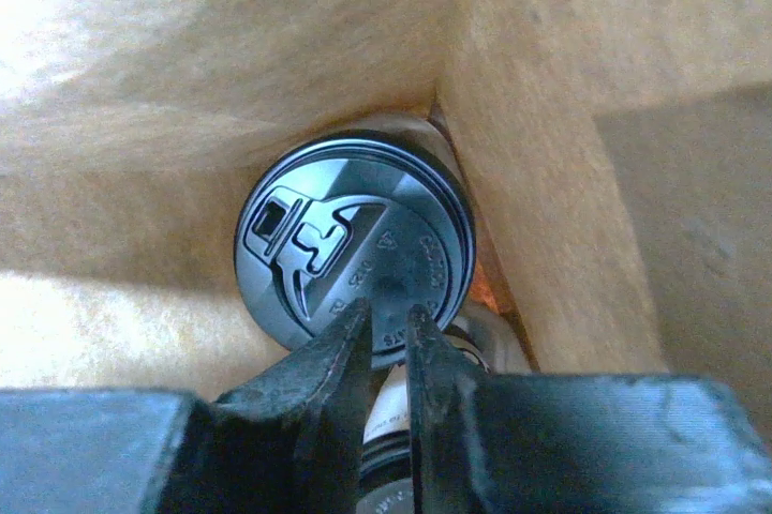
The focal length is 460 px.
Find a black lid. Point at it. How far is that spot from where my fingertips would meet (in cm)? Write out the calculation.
Where the fingertips would meet: at (387, 310), depth ≈ 14.9 cm
Black lid: at (355, 227), depth ≈ 14.4 cm
Forward = object depth - fingertip depth = 14.4 - 14.9 = -0.5 cm
Right of the fingertips ≈ -1.0 cm
Down from the fingertips ≈ -2.6 cm
Total distance = √(forward² + right² + down²) = √((-0.5)² + (-1.0)² + (-2.6)²) = 2.8 cm
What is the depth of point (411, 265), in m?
0.146
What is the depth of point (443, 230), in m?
0.142
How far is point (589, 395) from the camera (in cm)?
3.4
